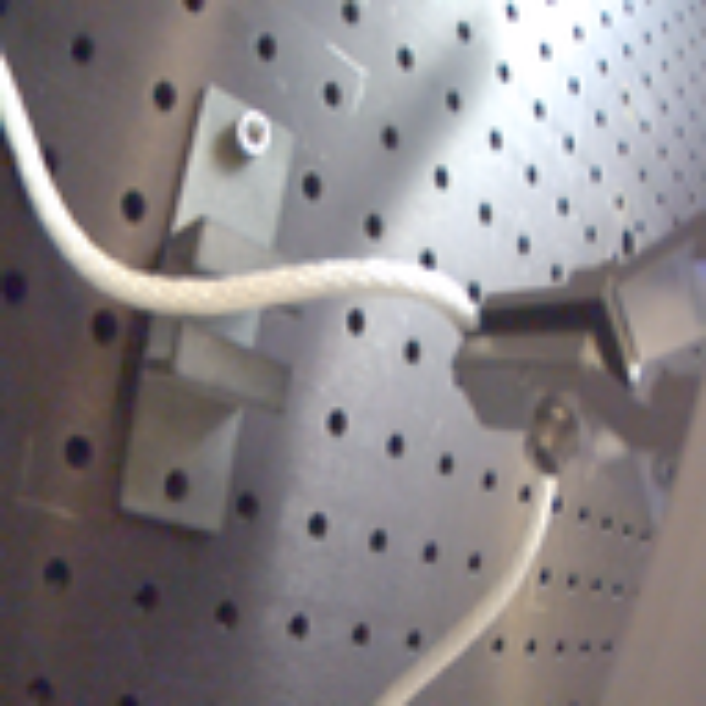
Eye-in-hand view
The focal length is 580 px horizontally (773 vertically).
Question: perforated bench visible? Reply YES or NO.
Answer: YES

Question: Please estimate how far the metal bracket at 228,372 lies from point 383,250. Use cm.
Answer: 7.7 cm

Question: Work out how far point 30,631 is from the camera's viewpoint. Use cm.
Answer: 12.3 cm

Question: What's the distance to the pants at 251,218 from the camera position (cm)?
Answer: not in the image

